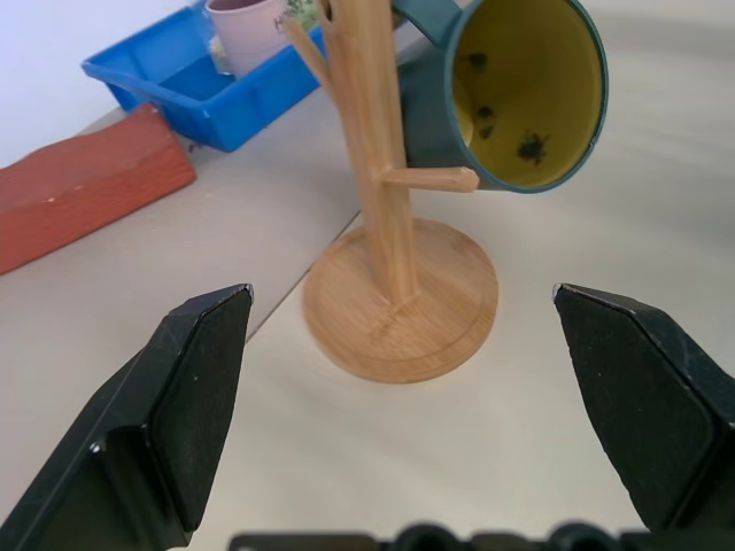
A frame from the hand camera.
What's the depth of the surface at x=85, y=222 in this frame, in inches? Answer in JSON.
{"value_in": 15.9}
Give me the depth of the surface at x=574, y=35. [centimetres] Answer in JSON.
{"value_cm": 18.0}
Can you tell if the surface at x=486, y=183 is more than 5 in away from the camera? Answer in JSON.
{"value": true}
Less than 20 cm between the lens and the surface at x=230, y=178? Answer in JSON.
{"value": false}
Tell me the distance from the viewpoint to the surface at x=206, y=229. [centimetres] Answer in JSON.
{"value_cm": 38.6}
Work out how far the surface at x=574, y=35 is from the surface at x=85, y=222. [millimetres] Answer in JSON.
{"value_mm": 405}
